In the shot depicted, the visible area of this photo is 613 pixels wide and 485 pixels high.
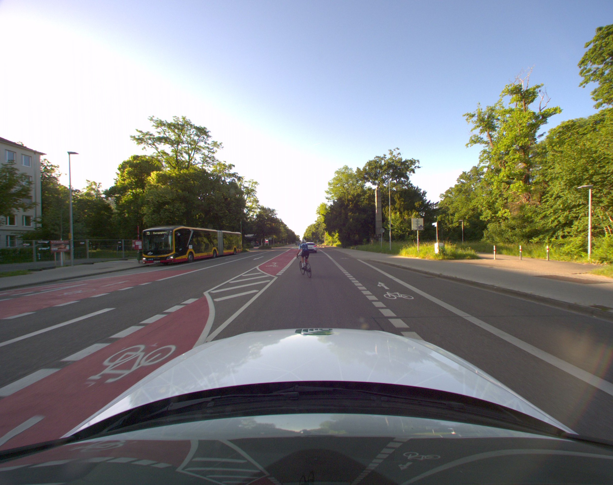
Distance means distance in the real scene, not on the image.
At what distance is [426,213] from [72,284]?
151 feet

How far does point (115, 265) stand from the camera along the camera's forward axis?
17884mm

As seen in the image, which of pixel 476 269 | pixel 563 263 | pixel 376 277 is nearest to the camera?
pixel 376 277

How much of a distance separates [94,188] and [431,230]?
9021 centimetres

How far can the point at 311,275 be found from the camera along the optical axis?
34.1ft

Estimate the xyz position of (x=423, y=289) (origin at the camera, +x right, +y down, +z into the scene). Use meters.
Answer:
(3.64, 1.55, 7.40)

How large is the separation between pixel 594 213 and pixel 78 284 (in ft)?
99.0

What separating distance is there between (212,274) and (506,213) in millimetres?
34785

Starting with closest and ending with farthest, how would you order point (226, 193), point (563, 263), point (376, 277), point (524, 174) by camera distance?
point (376, 277)
point (563, 263)
point (524, 174)
point (226, 193)

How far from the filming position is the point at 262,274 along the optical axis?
11063 millimetres

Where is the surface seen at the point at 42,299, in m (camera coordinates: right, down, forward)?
(-8.32, 1.77, 7.10)

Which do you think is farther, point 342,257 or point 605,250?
point 342,257

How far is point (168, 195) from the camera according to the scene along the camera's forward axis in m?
32.1

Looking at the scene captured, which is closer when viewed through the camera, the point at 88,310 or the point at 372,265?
the point at 88,310

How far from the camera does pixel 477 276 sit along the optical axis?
361 inches

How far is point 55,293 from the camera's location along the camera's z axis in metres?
8.08

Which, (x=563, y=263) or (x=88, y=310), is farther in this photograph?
(x=563, y=263)

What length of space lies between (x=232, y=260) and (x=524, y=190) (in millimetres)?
31935

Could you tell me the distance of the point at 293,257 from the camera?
22687 mm

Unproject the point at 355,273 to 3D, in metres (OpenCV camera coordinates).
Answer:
(2.23, 1.59, 11.49)

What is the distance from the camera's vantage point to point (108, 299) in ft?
21.7

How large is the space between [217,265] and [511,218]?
3369 centimetres

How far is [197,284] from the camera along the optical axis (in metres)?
8.63
